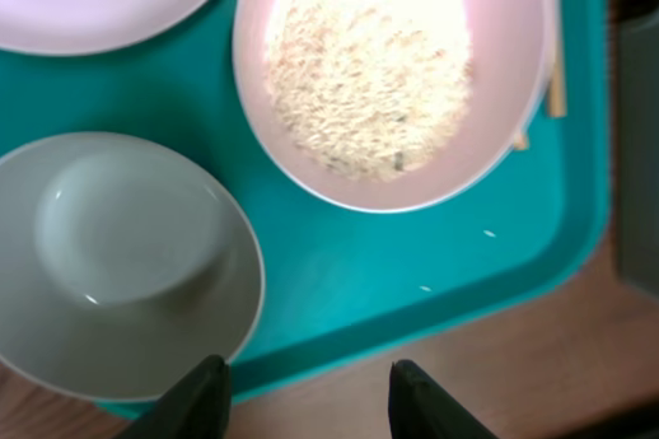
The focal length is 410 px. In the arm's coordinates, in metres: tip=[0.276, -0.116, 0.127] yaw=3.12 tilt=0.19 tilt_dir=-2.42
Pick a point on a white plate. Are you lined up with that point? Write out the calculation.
White plate: at (51, 27)
Spot straight below the gripper: (275, 216)
Offset right in the picture ≈ -0.089 m
Offset up in the picture ≈ 0.086 m
Picture right, in the arm's axes = (cos(yaw), sin(yaw)) = (cos(3.12), sin(3.12)) = (-1.000, 0.022)
Picture up, in the arm's axes = (-sin(yaw), cos(yaw)) = (-0.022, -1.000)
Move = offset right × picture right + offset up × picture up = -0.089 × (-1.000, 0.022) + 0.086 × (-0.022, -1.000) = (0.087, -0.088) m
Target = tip + move = (0.276, -0.116) + (0.087, -0.088) = (0.363, -0.204) m
Length of the move = √(0.087² + (-0.088)²) = 0.124 m
Lined up (within 0.02 m)? 0.124 ≥ 0.02, so no
